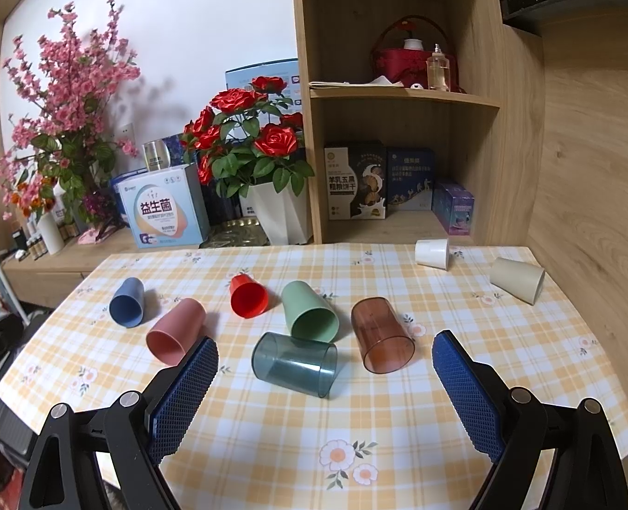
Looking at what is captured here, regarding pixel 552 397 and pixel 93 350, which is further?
pixel 93 350

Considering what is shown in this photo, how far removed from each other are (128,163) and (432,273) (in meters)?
1.220

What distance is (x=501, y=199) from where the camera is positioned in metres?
0.559

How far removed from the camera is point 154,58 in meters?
0.780

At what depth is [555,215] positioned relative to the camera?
0.460 meters

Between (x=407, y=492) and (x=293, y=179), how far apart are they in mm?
537

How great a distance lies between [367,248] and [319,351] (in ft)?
1.256

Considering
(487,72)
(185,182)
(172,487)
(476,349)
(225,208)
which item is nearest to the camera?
(172,487)

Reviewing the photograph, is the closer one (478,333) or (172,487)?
(172,487)

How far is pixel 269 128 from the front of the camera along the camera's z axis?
53.6 centimetres

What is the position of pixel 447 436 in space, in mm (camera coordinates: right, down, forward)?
(153, 208, 255)

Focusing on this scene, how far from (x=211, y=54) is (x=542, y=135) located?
40.29 inches

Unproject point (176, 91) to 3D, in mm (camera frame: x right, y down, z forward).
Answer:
(-512, -609, 847)

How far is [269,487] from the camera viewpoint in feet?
0.742

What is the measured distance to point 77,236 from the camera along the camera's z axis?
3.565 feet

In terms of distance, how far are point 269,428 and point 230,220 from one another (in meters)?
0.754

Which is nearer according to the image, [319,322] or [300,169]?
[319,322]

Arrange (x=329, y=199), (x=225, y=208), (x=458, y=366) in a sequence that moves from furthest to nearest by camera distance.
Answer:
1. (x=225, y=208)
2. (x=329, y=199)
3. (x=458, y=366)

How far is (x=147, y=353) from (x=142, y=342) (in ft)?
0.110

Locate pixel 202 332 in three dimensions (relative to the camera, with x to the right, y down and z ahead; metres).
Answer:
(-0.190, 0.130, 0.449)

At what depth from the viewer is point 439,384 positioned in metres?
0.322

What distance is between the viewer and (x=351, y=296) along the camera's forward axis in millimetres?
506

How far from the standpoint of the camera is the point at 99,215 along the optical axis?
97.9 centimetres
